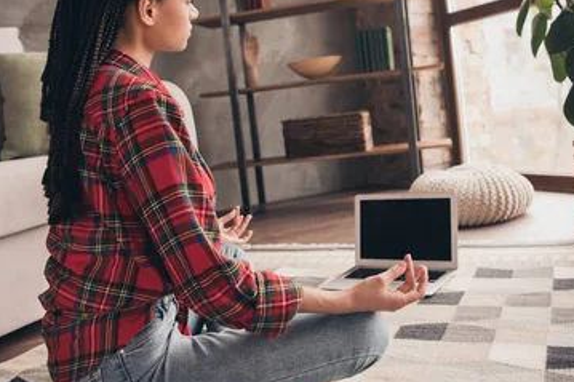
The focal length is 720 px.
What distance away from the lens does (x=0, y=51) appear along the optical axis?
2528 mm

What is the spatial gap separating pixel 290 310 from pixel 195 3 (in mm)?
3119

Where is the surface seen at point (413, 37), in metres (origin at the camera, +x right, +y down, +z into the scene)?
(0.68, -0.83, 3.85)

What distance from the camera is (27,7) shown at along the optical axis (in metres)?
3.46

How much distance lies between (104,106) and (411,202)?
0.97 meters

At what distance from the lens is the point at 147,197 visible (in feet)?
3.00

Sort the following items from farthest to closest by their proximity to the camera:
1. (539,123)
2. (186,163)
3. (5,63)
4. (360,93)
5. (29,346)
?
1. (360,93)
2. (539,123)
3. (5,63)
4. (29,346)
5. (186,163)

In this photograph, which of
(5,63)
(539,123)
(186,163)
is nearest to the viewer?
(186,163)

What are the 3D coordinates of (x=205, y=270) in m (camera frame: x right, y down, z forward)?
(-0.10, 0.10, 0.91)

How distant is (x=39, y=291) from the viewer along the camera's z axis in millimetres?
1951

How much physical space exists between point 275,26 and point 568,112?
221cm

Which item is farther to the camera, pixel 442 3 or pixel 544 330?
pixel 442 3

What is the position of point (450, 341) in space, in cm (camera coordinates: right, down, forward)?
(34, 31, 150)

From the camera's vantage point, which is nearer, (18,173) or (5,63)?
(18,173)

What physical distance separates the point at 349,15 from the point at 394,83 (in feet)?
1.79

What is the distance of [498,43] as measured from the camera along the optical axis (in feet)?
12.0

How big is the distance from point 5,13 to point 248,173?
151cm

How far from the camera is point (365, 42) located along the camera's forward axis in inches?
141

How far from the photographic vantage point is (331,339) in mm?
1097

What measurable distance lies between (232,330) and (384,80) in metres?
3.10

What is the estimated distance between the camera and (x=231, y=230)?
1.38 m

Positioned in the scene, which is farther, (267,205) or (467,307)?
(267,205)

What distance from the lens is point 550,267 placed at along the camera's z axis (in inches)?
77.6
